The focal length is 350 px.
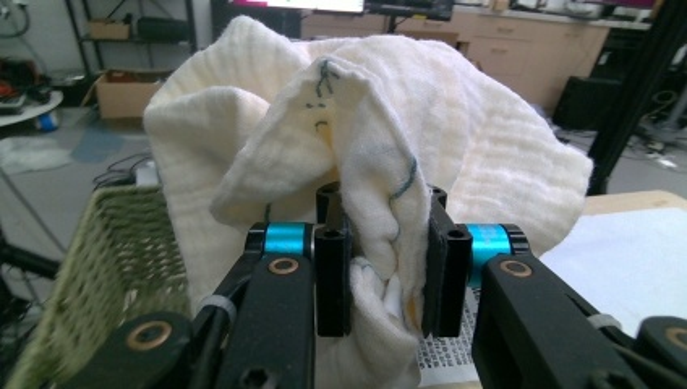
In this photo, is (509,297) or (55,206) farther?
(55,206)

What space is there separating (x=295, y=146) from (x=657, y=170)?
10.270ft

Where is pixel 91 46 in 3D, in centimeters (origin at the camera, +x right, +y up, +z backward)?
(-181.3, 106.7, -250.6)

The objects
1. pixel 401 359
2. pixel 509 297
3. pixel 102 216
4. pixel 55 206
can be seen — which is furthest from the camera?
pixel 55 206

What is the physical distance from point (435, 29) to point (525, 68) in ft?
3.143

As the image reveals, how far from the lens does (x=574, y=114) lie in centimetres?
287.9

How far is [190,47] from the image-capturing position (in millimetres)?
2643

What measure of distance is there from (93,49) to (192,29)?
710 millimetres

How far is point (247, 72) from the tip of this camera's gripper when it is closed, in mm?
75

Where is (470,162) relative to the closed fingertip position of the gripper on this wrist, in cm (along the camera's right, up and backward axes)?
(4.2, 2.0, -2.9)

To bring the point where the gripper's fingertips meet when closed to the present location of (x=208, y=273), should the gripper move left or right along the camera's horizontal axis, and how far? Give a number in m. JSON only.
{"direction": "left", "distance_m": 0.060}

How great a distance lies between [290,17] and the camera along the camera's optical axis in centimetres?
168.0

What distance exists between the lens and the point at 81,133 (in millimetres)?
2152

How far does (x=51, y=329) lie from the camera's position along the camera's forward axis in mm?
191

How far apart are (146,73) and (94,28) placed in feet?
1.603

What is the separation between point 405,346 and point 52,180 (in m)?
2.177

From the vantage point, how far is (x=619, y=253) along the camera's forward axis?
0.485 meters

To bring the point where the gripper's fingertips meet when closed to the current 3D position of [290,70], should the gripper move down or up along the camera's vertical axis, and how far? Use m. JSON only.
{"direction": "up", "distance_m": 0.055}

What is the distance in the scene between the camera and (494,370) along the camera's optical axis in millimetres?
71

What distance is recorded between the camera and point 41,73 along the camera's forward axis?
2402 mm

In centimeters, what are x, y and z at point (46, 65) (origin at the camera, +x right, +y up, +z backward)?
(-207.6, 90.0, -243.5)

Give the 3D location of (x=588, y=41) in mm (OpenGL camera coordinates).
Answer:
(2032, 1271, -2890)

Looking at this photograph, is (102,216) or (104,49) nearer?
(102,216)

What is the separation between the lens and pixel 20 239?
136.6cm

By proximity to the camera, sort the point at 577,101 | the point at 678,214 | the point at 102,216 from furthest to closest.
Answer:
the point at 577,101, the point at 678,214, the point at 102,216

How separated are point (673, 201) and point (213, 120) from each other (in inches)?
33.09

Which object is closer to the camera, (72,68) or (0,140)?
(0,140)
